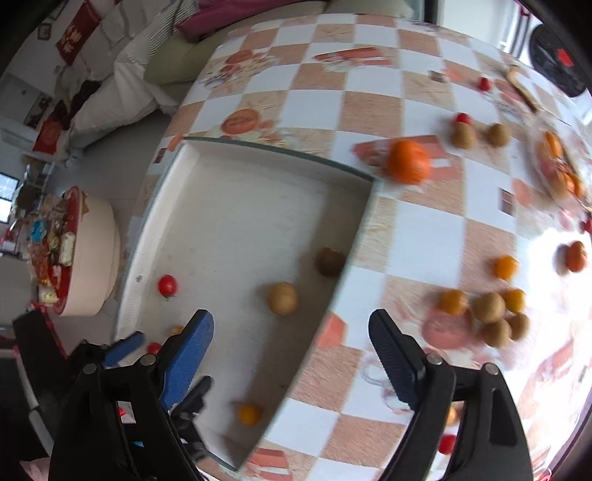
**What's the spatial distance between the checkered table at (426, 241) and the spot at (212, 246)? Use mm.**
194

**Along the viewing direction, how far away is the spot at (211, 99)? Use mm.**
263

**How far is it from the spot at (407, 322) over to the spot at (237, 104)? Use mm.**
309

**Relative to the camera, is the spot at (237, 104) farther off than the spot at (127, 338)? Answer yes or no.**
Yes

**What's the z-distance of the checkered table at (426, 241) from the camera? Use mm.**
165

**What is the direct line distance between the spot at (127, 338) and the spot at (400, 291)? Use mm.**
258

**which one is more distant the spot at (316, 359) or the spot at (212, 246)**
spot at (212, 246)

